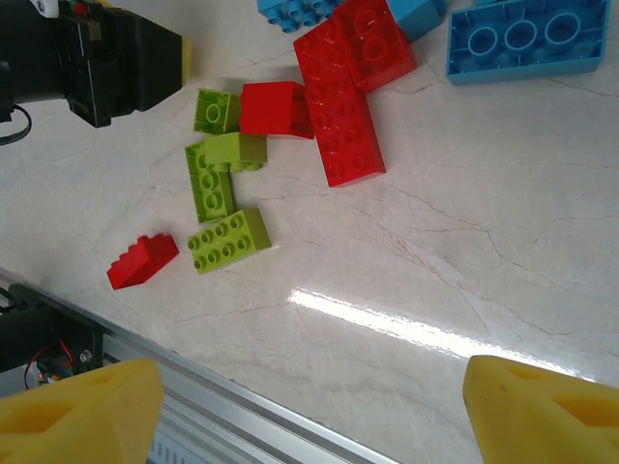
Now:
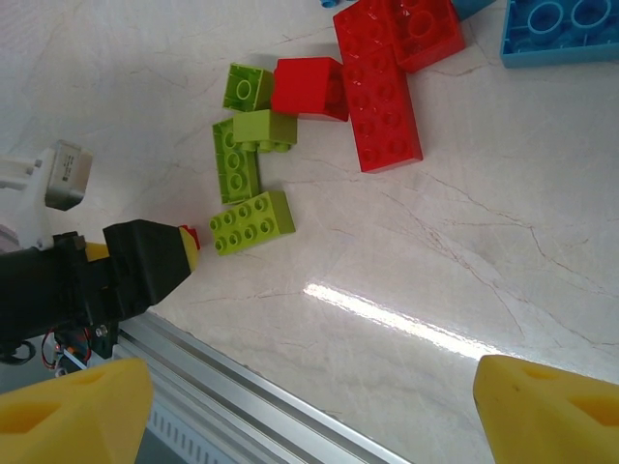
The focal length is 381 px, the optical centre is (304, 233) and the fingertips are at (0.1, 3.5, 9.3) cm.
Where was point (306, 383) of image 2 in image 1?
[291, 392]
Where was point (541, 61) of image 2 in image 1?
[483, 79]
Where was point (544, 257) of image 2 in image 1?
[501, 258]
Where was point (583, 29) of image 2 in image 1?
[516, 51]
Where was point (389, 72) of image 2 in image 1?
[348, 92]
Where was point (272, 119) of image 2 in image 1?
[241, 140]
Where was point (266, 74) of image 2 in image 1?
[233, 98]
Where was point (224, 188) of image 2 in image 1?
[200, 208]
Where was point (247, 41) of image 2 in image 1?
[214, 65]
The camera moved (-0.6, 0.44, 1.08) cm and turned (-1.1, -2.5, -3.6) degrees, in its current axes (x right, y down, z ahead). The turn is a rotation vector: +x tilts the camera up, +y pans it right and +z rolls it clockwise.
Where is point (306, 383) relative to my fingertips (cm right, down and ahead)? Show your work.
Match in image 1: (291, 392)
Lens distortion: small
With the camera's turn undone = (291, 392) rotated by (1.1, 2.5, 3.6) degrees = (298, 383)
Parallax in x = 298 - 306 = -8 px, too small to triangulate
Depth ~ 28.1 cm
Right of the camera = (x - centre x) * depth / focal length = (306 - 304) * 28.1 / 381 = 0.1 cm
Down from the camera = (y - centre y) * depth / focal length = (383 - 233) * 28.1 / 381 = 11.1 cm
From the fingertips = (right, down, depth) - fingertips = (0.1, 11.1, 28.1) - (0.1, 3.5, 9.3) = (0.0, 7.6, 18.8) cm
Between the fingers? no
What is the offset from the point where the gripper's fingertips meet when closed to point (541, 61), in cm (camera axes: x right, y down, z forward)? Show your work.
Match in image 1: (483, 79)
Lens distortion: small
With the camera's turn undone = (483, 79) rotated by (1.1, 2.5, 3.6) degrees = (515, 79)
Parallax in x = 515 - 541 = -26 px
Pixels from centre = 515 - 304 = 211 px
Depth = (focal length * move right - pixels from centre * move ahead) / parallax = (381 * (-0.6) - 211 * 1.08) / (-26) = (-228.6 - 227.88) / (-26) = -456.48 / (-26) = 17.6 cm
Right of the camera ~ 11.1 cm
Down from the camera ~ -8.1 cm
From the fingertips = (right, down, depth) - fingertips = (11.1, -8.1, 17.6) - (0.1, 3.5, 9.3) = (11.0, -11.6, 8.3) cm
Between the fingers? no
